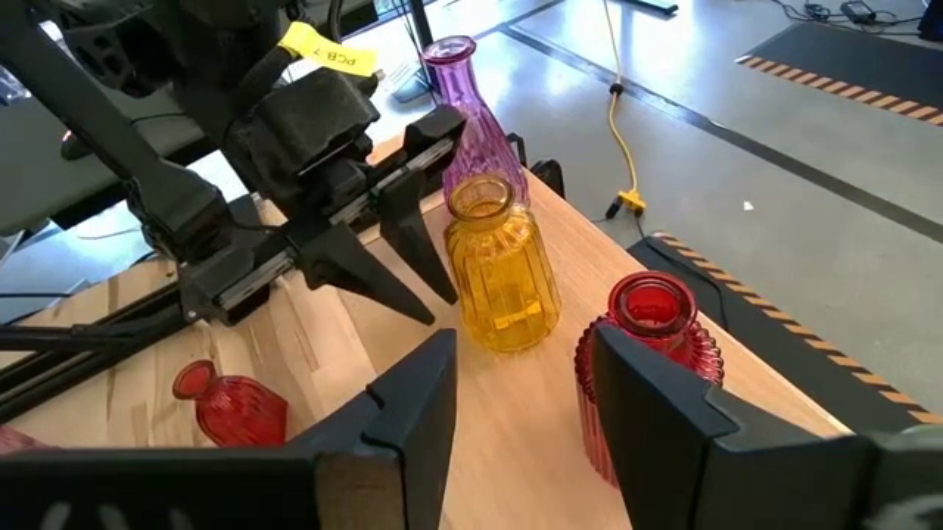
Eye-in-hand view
<question>How should I move, left or right, to get my gripper in line with the red vase seen at <681, 346>?</question>
<answer>Right.</answer>
<question>To point directly at the red vase seen at <681, 346>, which way does the arm need to shift in the wrist camera view, upward or downward?</question>
<answer>Down.</answer>
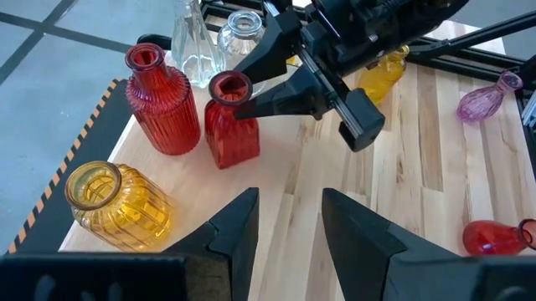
<question>How should I move, left or right, to get my gripper in line with the square red vase seen at <230, 125>?</question>
<answer>Left.</answer>
